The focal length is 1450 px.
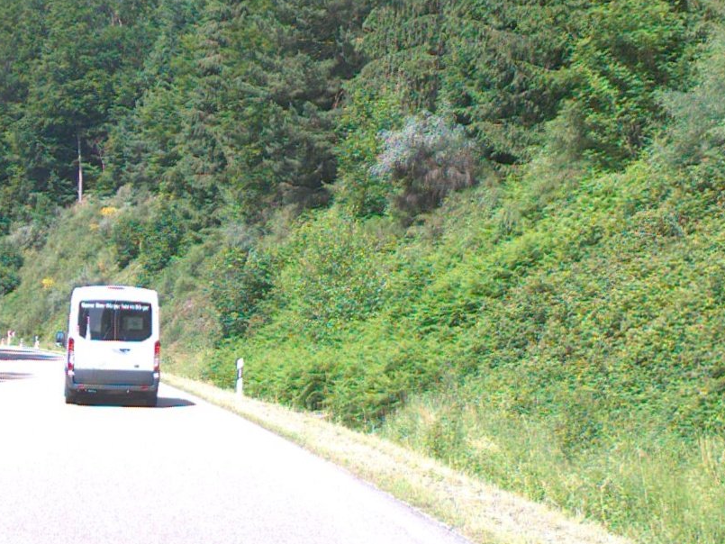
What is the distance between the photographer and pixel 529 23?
4136cm

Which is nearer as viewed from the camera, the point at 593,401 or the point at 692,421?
the point at 692,421

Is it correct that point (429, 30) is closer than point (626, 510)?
No

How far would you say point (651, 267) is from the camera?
22363 mm

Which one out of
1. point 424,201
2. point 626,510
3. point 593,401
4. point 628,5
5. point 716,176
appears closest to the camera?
point 626,510

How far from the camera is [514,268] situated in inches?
1150

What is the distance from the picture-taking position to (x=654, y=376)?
1892cm

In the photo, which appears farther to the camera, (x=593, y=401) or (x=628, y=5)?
(x=628, y=5)

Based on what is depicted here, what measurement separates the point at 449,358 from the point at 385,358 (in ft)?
10.2

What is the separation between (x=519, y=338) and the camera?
2657 centimetres

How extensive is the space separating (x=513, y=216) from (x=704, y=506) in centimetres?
2236

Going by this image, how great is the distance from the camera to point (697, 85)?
94.8 feet

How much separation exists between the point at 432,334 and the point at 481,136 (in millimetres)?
16159

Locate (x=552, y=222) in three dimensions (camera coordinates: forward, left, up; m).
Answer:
(30.05, -3.78, 0.92)

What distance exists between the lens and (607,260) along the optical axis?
2532 cm

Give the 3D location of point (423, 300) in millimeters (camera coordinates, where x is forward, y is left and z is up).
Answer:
(33079, -1351, -610)

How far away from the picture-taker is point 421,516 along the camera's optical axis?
42.1ft

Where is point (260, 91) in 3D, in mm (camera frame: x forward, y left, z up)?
(73714, 5151, 8676)

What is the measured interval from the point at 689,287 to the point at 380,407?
7.86m

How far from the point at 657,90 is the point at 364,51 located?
1327 inches

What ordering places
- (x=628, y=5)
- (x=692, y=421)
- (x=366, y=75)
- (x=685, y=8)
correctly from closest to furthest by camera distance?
(x=692, y=421) < (x=628, y=5) < (x=685, y=8) < (x=366, y=75)

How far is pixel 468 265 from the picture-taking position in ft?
110

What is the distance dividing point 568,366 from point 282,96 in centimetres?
5426
